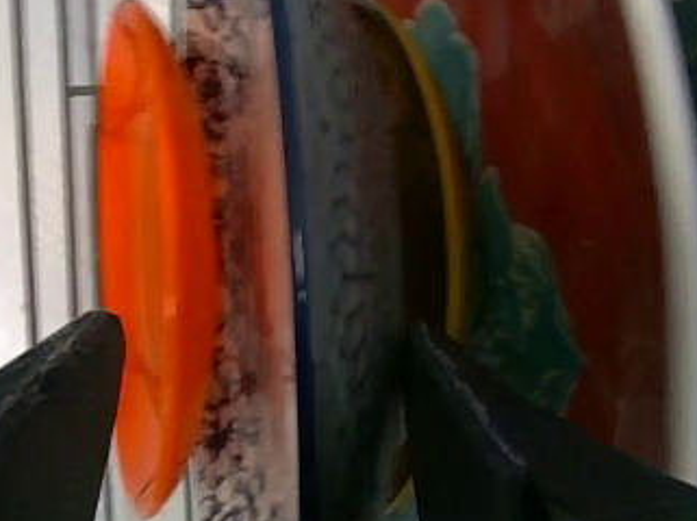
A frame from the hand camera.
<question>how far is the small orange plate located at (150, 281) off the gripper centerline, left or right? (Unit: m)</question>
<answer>0.028 meters left</answer>
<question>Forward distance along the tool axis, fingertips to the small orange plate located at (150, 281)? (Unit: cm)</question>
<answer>~4.1 centimeters</answer>
